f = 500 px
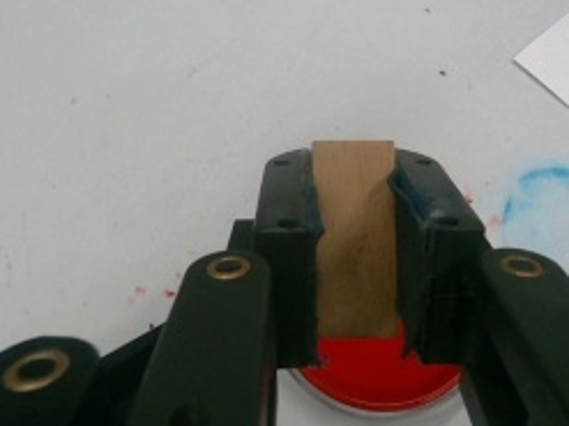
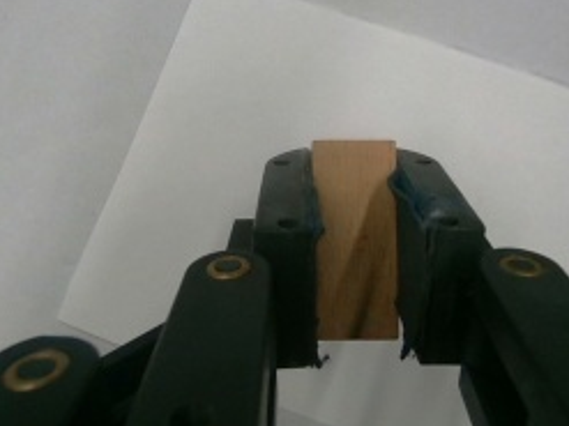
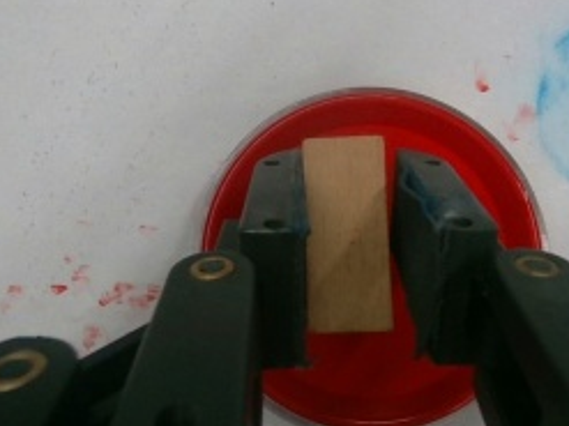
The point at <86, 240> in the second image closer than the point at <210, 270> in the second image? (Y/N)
N
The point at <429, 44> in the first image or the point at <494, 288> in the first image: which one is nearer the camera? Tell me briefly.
the point at <494, 288> in the first image
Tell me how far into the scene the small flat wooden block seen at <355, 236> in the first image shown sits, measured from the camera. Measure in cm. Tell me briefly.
Approximately 9.9 cm.
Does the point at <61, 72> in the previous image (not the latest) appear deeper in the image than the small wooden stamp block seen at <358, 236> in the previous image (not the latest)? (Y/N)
Y
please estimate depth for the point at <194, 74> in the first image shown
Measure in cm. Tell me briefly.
Looks like 22.8 cm.
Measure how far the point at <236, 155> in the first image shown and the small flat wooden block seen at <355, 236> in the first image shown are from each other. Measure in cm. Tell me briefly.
Somewhere around 12.1 cm.
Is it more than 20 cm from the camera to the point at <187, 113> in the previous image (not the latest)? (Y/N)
N
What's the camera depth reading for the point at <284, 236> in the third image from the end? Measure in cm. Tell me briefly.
Around 8.1 cm.
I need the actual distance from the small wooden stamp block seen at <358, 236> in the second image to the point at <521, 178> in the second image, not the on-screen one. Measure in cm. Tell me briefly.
Looks like 5.8 cm.
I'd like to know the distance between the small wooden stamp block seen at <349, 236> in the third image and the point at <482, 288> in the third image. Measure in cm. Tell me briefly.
Roughly 2.9 cm.
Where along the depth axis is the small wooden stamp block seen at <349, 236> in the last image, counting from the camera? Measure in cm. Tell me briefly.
It's roughly 9.7 cm from the lens.
